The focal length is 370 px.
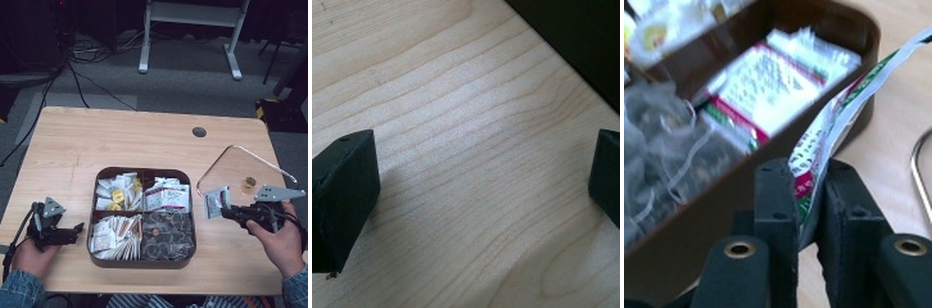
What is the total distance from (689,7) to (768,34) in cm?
7.0

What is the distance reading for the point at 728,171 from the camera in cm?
17.9

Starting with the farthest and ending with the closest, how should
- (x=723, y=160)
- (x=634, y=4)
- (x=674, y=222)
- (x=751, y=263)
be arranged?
1. (x=634, y=4)
2. (x=723, y=160)
3. (x=674, y=222)
4. (x=751, y=263)

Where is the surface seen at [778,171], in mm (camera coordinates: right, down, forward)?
(0, 5, 95)

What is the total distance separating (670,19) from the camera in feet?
0.97

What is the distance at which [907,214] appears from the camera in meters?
0.22

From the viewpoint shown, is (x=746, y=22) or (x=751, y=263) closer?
(x=751, y=263)

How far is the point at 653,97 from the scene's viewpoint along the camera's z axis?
0.744ft

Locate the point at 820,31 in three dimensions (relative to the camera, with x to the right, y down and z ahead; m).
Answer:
(0.033, -0.093, 0.281)

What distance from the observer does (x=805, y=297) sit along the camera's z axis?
0.20 metres

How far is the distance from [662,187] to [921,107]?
7.39 inches

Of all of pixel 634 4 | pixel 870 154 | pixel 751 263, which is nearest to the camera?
pixel 751 263

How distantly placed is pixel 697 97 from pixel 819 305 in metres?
0.15

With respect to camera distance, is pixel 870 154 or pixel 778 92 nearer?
pixel 778 92

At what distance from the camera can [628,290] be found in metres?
0.17

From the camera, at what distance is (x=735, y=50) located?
1.003 feet

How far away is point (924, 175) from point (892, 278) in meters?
0.18

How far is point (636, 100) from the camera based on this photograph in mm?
231

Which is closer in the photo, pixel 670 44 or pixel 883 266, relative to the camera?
pixel 883 266

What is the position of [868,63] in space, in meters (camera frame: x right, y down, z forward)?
(0.053, -0.053, 0.218)

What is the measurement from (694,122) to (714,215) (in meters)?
0.06

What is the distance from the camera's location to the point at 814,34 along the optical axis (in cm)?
28.9

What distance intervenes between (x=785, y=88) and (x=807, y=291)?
0.389 ft
